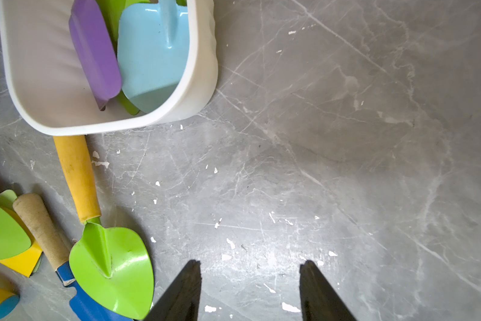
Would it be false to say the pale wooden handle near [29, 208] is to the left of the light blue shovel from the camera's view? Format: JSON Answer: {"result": "no"}
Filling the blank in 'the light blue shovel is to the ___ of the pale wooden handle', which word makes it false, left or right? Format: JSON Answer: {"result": "left"}
